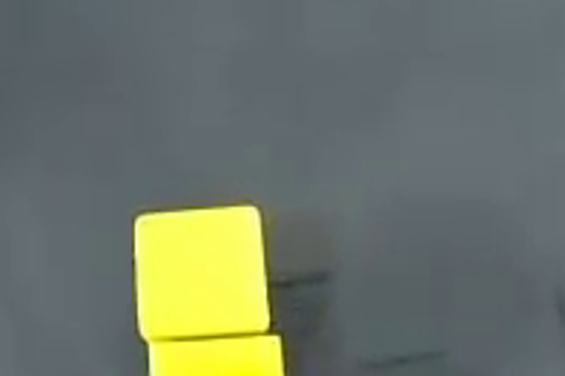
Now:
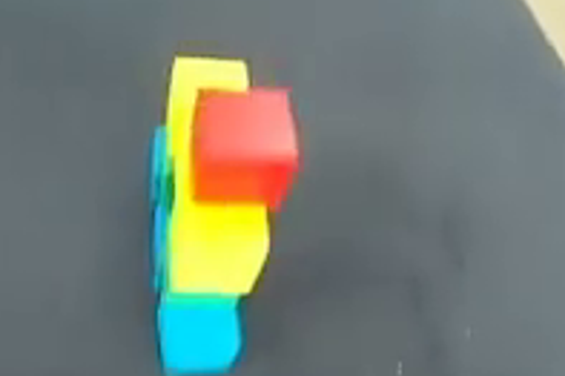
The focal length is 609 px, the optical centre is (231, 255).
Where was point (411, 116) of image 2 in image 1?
[523, 122]
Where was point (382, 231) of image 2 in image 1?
[482, 325]
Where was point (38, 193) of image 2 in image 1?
[18, 315]
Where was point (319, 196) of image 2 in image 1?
[398, 280]
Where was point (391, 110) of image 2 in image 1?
[496, 115]
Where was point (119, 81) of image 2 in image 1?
[109, 114]
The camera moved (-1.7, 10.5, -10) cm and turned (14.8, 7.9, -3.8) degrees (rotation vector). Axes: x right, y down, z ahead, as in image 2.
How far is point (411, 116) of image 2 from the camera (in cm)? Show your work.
Same point in image 1: (523, 122)
Lens distortion: too large to triangulate
Estimated depth ~ 37.3 cm
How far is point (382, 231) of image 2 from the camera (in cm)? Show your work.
Same point in image 1: (482, 325)
Lens distortion: too large to triangulate
Estimated depth ~ 32.2 cm
